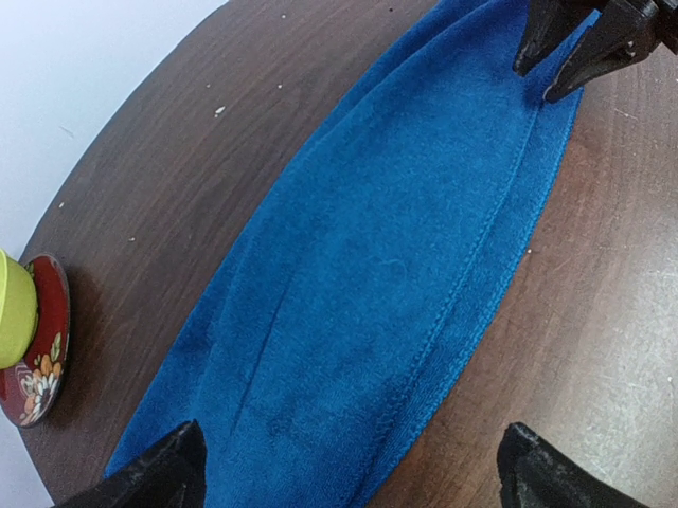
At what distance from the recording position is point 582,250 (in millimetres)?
161

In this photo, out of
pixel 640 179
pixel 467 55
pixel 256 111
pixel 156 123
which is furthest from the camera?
pixel 156 123

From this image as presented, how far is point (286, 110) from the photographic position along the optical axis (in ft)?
0.803

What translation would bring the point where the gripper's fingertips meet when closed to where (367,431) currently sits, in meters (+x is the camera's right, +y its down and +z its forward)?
(0.008, 0.024, 0.060)

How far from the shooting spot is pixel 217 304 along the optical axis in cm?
18.9

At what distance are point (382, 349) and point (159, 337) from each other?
0.472 feet

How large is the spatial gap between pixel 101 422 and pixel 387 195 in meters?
0.248

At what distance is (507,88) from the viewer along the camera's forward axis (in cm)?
20.0

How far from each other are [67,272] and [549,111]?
0.402 meters

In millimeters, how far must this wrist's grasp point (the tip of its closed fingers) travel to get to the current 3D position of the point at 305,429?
74

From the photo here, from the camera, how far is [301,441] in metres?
0.157

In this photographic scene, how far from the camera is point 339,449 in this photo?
5.99 inches

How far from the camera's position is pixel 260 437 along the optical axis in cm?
16.1

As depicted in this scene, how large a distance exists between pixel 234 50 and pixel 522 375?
0.363m

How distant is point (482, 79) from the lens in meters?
0.206

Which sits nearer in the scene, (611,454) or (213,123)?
(611,454)

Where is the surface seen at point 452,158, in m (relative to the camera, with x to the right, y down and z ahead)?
(0.060, -0.061, 0.191)

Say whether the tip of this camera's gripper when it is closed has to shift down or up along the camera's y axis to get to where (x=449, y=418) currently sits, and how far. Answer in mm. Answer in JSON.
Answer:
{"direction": "down", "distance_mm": 19}

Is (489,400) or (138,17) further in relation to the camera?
(138,17)

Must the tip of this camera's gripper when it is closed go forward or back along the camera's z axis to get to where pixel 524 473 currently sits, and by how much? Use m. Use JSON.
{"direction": "back", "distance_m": 0.018}

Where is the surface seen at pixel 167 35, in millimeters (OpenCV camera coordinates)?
(-217, -277, 331)

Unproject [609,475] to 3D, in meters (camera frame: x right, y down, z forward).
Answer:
(0.126, 0.102, 0.119)

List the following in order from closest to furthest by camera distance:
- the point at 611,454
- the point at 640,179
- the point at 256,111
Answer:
the point at 611,454 < the point at 640,179 < the point at 256,111

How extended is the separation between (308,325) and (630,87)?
0.282 m

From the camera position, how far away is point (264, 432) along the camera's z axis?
0.162 meters

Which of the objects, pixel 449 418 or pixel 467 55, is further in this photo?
pixel 467 55

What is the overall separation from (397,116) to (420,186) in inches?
2.08
